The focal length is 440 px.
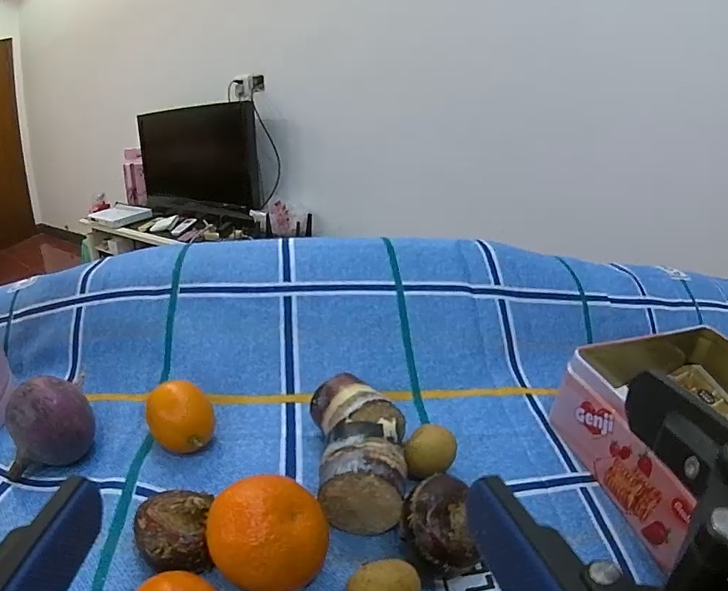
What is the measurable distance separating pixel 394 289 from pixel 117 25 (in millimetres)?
2703

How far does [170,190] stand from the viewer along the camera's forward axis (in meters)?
1.907

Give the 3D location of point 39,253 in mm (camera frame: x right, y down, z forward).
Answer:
(-2664, -446, 2964)

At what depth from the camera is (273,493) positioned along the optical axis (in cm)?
14.5

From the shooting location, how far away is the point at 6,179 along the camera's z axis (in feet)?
9.919

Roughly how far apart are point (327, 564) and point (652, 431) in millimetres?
133

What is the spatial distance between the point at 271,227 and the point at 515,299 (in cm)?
136.8

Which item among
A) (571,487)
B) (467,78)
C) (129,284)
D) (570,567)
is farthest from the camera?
(467,78)

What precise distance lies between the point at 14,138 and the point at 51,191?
2.680 feet

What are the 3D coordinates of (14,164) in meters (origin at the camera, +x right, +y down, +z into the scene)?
(-3.172, -1.395, 3.064)

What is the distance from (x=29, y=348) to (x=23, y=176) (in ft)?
14.130

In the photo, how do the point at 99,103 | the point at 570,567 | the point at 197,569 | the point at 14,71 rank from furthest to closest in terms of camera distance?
the point at 14,71 > the point at 99,103 > the point at 197,569 > the point at 570,567

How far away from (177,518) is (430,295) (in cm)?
22.3

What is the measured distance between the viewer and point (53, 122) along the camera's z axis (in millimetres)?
2699

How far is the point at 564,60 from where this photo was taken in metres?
1.048

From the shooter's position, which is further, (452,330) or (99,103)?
(99,103)

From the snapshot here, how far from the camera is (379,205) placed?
1545mm

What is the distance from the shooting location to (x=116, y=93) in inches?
84.69

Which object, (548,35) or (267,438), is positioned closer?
(267,438)

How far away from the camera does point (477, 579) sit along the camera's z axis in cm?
15.2

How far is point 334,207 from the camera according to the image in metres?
1.642

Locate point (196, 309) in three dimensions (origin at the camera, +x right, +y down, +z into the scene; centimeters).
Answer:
(-11.2, 0.8, 28.1)

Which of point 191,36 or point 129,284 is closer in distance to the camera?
point 129,284
